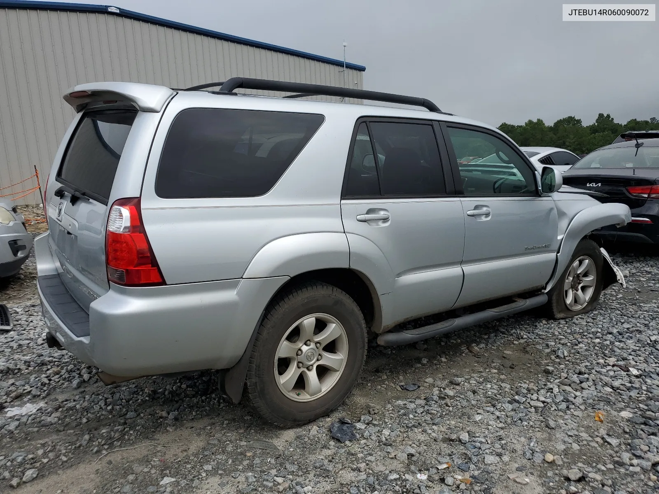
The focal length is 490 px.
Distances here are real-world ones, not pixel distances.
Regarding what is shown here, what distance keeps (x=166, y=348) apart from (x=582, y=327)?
3732 mm

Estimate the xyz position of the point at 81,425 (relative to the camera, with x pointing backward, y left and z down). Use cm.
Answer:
(-292, 148, 106)

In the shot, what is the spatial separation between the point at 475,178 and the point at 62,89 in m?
11.4

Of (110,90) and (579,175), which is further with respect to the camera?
(579,175)

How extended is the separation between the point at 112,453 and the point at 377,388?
65.5 inches

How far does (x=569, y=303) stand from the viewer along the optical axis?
4.61 m

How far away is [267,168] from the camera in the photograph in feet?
8.59

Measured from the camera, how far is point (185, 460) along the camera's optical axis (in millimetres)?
2572

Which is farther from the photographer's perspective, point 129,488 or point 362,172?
point 362,172

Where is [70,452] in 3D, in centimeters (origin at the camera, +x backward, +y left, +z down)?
(-264, 140, 111)

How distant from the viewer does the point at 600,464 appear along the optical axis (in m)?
2.52

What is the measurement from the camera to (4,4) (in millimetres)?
10742

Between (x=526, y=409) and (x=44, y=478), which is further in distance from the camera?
(x=526, y=409)

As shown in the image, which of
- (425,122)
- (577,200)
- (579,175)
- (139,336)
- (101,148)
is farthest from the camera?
(579,175)

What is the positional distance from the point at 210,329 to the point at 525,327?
318 centimetres

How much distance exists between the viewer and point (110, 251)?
2.25m

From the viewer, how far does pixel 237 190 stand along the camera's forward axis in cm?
250

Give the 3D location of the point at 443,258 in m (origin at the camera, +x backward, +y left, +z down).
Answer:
(-3.31, -0.78, 0.08)

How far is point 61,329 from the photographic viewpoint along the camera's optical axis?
260 cm

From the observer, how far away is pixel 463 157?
3604 mm

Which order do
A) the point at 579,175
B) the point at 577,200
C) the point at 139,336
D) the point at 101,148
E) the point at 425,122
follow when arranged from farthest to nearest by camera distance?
the point at 579,175 → the point at 577,200 → the point at 425,122 → the point at 101,148 → the point at 139,336

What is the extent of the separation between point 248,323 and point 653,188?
6.33 m

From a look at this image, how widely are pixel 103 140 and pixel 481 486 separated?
270cm
